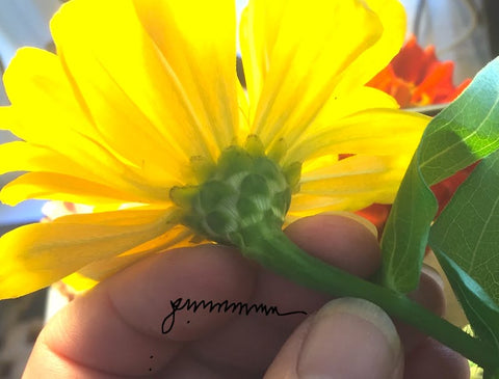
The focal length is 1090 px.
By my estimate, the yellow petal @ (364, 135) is 161 mm from the camera.
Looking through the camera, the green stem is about 155 mm away.
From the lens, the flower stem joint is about 158 mm away.
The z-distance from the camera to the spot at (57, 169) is 155 mm.
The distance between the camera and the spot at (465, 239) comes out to 153 mm.
